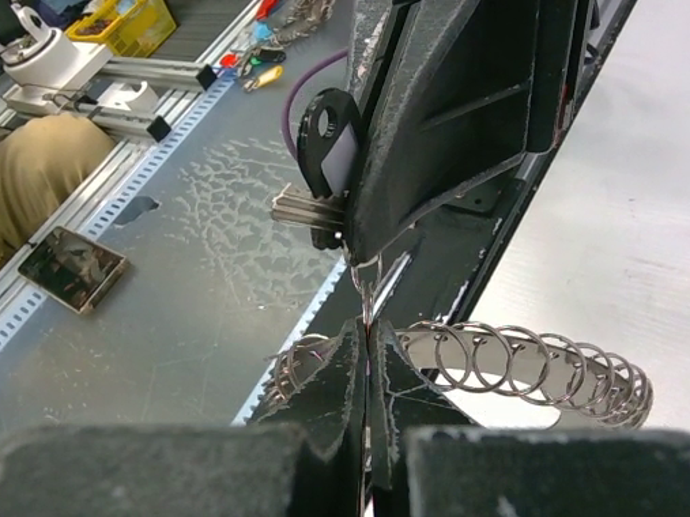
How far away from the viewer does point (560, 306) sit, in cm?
39.7 centimetres
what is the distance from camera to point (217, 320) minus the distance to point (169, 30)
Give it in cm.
-246.1 centimetres
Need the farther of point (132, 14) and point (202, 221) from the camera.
Point (132, 14)
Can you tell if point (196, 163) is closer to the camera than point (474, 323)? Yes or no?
No
